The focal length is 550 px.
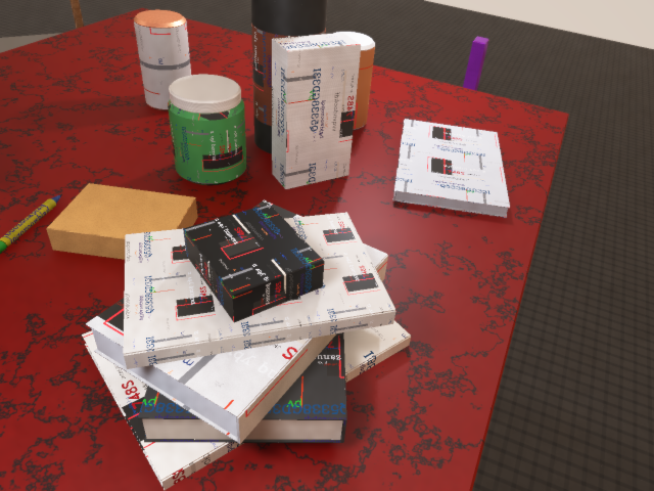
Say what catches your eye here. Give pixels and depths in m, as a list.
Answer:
- book [451,169]: 0.698 m
- pen [25,225]: 0.566 m
- box [252,261]: 0.387 m

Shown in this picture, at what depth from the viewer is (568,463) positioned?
133.3 cm

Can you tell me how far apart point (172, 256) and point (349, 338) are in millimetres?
158

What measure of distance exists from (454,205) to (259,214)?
30.0cm

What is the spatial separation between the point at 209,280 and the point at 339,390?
0.12 metres

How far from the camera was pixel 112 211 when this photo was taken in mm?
562

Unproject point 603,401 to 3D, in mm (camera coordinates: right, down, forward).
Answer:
(774, 437, 1486)

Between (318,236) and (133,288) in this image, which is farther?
(318,236)

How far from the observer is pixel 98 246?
54.0 centimetres

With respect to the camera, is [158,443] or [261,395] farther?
[158,443]

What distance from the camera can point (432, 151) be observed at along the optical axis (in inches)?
28.80

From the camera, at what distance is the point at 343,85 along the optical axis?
0.61 m

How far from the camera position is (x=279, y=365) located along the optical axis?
368 mm

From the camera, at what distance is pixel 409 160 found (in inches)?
27.93

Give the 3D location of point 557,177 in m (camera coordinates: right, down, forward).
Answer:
(1.063, -0.314, 2.464)

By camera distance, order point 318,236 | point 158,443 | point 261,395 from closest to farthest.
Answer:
point 261,395 < point 158,443 < point 318,236

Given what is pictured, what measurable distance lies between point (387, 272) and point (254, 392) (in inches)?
9.39

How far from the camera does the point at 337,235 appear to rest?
0.46 metres
